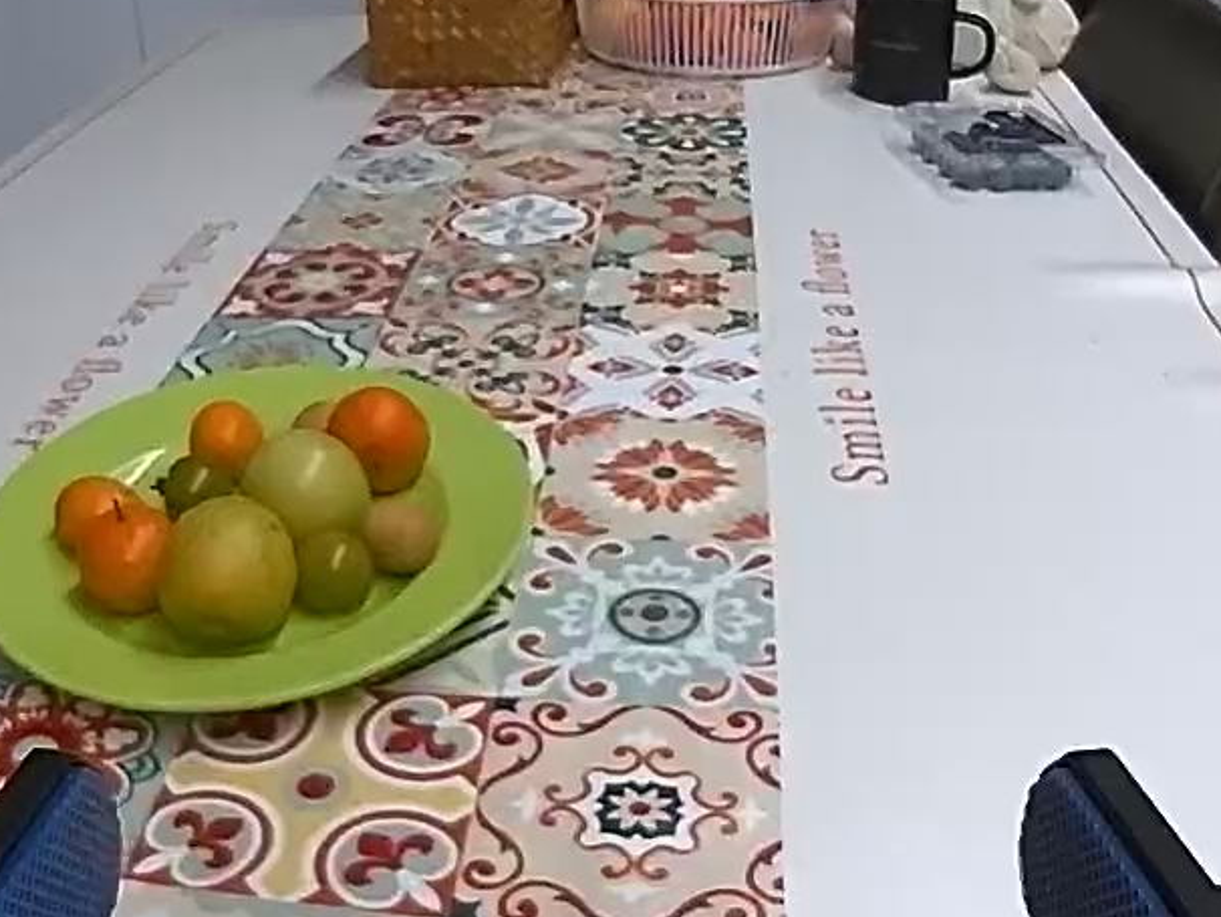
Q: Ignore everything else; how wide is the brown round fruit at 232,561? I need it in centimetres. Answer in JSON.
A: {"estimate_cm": 4.4}
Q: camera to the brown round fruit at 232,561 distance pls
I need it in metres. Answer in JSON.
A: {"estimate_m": 0.392}
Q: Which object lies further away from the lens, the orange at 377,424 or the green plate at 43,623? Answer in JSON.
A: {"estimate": "orange"}
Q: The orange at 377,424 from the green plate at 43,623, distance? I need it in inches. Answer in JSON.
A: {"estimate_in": 5.8}
